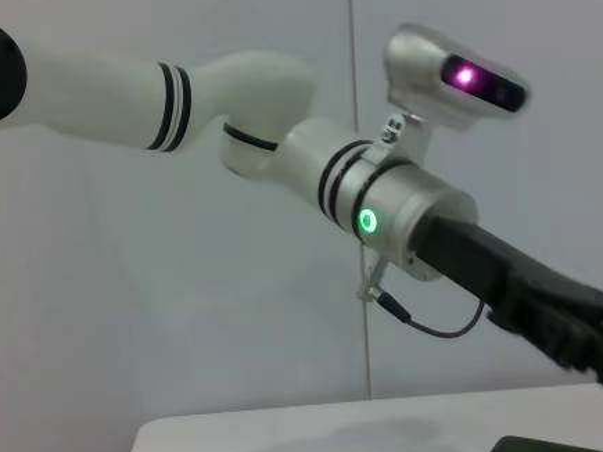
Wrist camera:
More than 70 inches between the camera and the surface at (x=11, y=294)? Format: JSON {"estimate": false}
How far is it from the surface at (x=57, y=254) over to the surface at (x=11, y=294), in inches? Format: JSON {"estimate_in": 2.3}
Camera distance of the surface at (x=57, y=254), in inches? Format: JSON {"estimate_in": 31.1}
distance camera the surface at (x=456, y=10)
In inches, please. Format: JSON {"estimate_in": 31.1}
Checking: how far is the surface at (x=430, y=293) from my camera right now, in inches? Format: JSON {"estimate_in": 33.2}
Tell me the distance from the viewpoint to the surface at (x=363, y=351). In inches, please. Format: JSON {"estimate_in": 33.4}
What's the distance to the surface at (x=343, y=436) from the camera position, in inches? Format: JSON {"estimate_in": 30.5}
